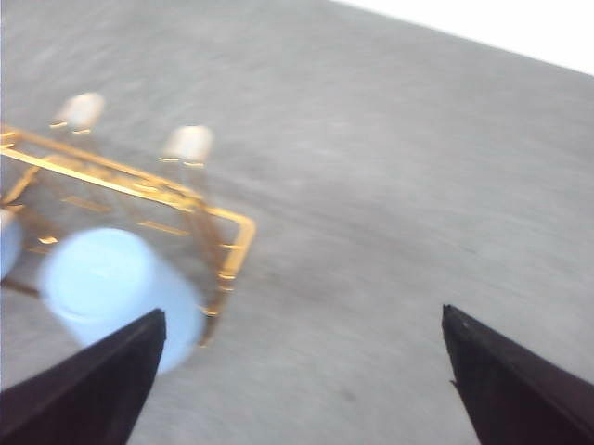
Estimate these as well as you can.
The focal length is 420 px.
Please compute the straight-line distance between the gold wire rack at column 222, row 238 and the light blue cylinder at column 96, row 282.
174 millimetres
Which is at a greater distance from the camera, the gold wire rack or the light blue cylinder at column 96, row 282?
the gold wire rack
